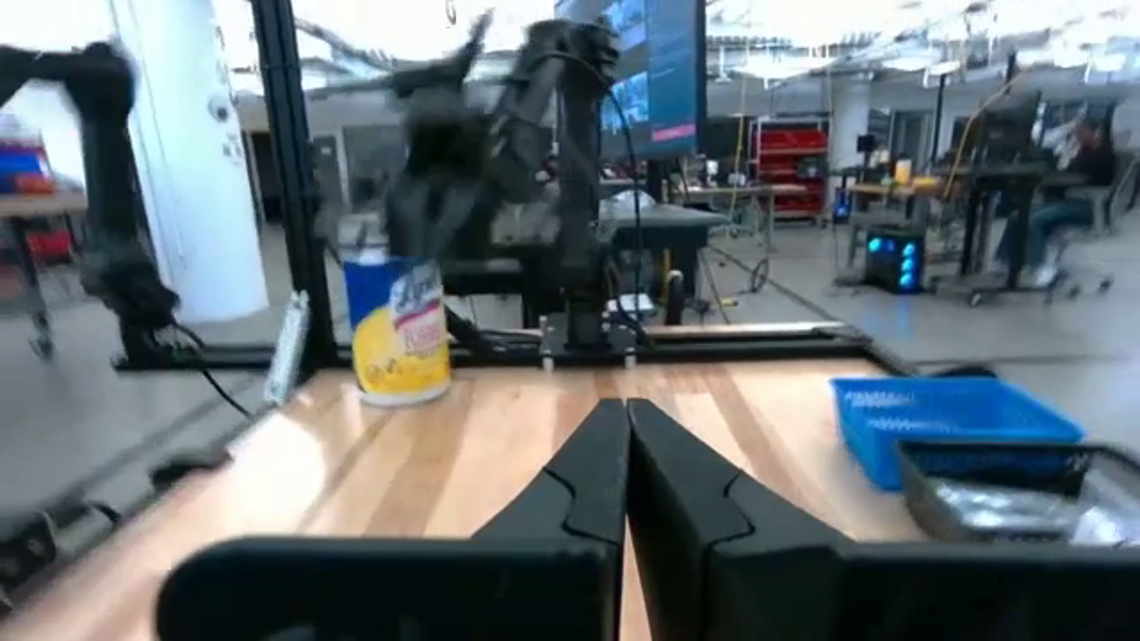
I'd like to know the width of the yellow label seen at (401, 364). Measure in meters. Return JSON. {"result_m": 0.100}
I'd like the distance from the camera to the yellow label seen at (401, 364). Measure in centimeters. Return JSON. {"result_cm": 63.4}
